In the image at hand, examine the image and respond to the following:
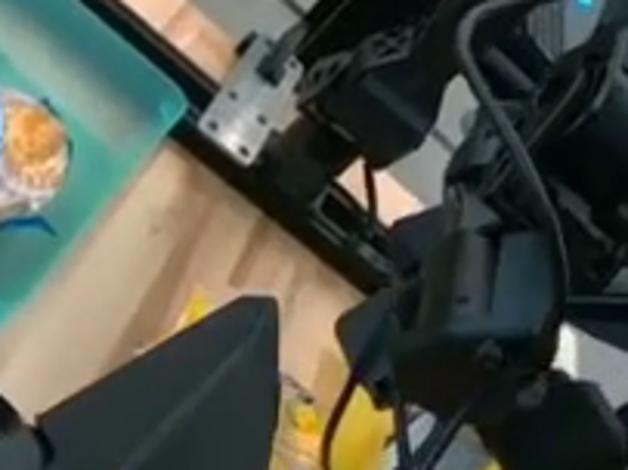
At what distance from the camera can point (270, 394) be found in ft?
0.339

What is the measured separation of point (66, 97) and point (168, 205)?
0.330ft

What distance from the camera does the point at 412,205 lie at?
3.043 feet

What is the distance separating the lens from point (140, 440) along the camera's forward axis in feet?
0.247

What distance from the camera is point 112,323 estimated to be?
2.040ft

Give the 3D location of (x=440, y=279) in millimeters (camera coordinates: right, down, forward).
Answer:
(55, 19, 428)

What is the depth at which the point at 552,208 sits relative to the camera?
1.362 ft

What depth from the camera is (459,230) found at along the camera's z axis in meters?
0.437

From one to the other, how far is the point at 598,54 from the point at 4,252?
1.118ft

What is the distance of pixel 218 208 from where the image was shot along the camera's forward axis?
75.5 centimetres

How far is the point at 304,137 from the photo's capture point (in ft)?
2.551

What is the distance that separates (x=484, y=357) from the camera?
1.322 ft

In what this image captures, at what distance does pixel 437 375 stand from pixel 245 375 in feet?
1.086

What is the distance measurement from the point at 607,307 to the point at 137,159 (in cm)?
37.8

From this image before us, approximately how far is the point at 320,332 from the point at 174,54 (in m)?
0.248

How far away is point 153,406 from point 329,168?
714 mm

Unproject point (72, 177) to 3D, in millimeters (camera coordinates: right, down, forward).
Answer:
(-150, -37, 658)

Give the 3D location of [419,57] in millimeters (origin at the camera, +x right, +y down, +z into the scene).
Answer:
(75, -125, 696)
